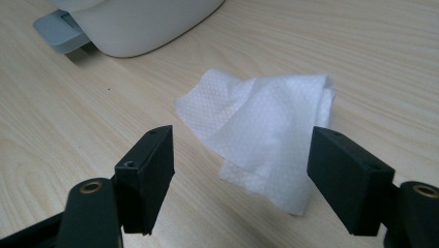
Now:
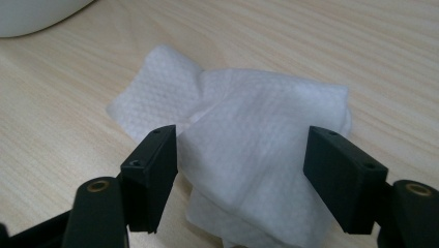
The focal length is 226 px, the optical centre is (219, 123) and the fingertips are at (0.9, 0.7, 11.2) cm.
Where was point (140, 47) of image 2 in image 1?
[204, 61]
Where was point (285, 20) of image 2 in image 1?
[300, 45]
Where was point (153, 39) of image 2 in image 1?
[213, 57]
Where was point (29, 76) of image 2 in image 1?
[137, 77]
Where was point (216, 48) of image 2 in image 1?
[254, 61]
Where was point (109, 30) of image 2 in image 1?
[185, 52]
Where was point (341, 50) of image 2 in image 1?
[339, 61]
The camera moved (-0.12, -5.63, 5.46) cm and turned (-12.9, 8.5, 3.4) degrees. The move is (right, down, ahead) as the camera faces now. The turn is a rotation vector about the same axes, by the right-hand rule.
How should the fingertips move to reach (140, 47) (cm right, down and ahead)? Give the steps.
In image 1: (204, 61)
Lens distortion: small
Corrected for the turn = (204, 61) rotated by (12.9, -8.5, -3.4) degrees = (161, 1)
Shift in y = 1 − 47 = -46 px
Pixels from centre = 1 − 123 = -122 px
Depth = (focal length × move down − pixels from centre × move ahead) ÷ shift = (226 × (-5.63) − (-122) × 5.46) ÷ (-46) = (-1272.38 − (-666.12)) ÷ (-46) = -606.26 ÷ (-46) = 13.2 cm
Right of the camera = (x − centre x) × depth ÷ focal length = (140 − 219) × 13.2 ÷ 226 = -4.6 cm
Down from the camera = (y − centre y) × depth ÷ focal length = (47 − 123) × 13.2 ÷ 226 = -4.4 cm
Offset = (right, down, depth) − fingertips = (-4.6, -4.4, 13.2) − (0.9, 0.7, 11.2) = (-5.5, -5.1, 2.0) cm
Would the fingertips close on that exact spot? no
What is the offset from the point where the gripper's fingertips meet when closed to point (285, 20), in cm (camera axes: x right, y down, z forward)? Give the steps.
In image 1: (300, 45)
Lens distortion: small
Corrected for the turn = (300, 45) rotated by (12.9, -8.5, -3.4) degrees = (264, -17)
Shift in y = -17 − 20 = -37 px
Pixels from centre = -17 − 123 = -140 px
Depth = (focal length × move down − pixels from centre × move ahead) ÷ shift = (226 × (-5.63) − (-140) × 5.46) ÷ (-37) = (-1272.38 − (-764.4)) ÷ (-37) = -507.98 ÷ (-37) = 13.7 cm
Right of the camera ≈ 4.0 cm
Down from the camera ≈ -6.4 cm
Offset = (right, down, depth) − fingertips = (4.0, -6.4, 13.7) − (0.9, 0.7, 11.2) = (3.1, -7.1, 2.5) cm
Would the fingertips close on that exact spot? no
